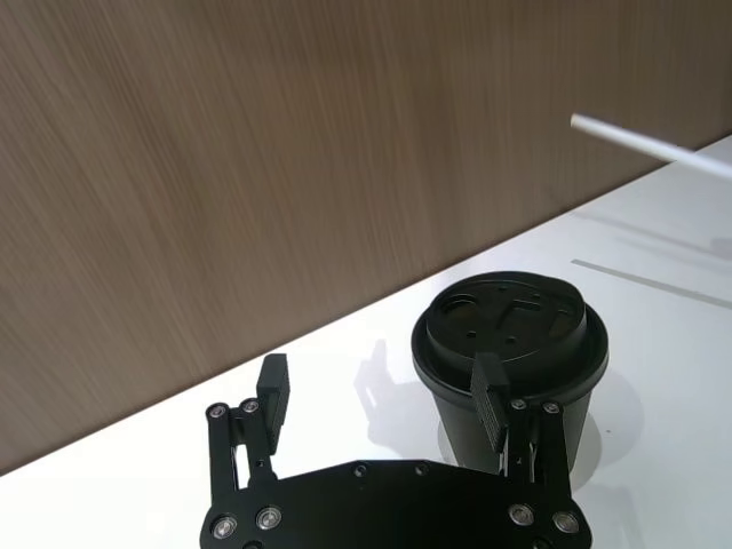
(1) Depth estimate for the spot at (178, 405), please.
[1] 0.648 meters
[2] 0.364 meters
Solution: [2]
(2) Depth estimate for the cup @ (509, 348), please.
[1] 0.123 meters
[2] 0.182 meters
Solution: [2]
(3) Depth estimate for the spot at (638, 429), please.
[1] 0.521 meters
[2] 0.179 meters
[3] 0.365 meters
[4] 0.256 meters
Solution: [4]
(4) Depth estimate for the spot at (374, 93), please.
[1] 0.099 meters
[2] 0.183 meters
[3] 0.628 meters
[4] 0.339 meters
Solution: [4]
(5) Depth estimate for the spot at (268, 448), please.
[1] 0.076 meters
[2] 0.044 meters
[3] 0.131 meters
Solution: [3]
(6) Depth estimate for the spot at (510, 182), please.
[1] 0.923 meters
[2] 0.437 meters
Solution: [2]
